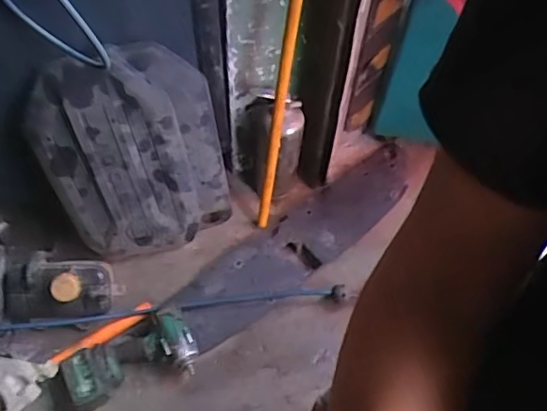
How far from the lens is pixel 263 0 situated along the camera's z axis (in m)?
1.20

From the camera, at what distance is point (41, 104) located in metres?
1.08

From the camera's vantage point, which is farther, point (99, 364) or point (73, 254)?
point (73, 254)

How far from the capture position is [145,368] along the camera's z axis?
1.35 metres

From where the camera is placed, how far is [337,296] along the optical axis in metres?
1.45

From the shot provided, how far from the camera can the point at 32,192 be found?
4.412 feet

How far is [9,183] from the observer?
50.91 inches

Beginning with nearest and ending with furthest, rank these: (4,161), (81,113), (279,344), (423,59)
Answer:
(81,113), (4,161), (279,344), (423,59)

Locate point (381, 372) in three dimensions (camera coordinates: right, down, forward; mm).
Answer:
(62, 96, 319)

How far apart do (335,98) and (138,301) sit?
73.4 centimetres

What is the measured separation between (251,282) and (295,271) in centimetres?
12.2

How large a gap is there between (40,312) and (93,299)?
0.15 m

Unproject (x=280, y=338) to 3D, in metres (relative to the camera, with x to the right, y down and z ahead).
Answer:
(0.018, 0.334, 1.394)

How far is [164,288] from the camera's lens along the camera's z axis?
151.7 centimetres

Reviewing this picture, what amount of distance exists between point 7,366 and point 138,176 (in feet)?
1.66

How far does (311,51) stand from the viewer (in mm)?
1276

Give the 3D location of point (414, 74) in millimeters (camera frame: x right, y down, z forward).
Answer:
(396, -367, 1565)

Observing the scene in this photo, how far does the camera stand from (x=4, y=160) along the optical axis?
1225mm

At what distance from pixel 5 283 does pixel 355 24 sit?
1.03 metres

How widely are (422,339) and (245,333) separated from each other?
111.1 centimetres

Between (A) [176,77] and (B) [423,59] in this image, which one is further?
(B) [423,59]

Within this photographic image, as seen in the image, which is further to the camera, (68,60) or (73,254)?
(73,254)

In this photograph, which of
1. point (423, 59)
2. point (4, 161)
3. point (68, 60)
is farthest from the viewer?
point (423, 59)
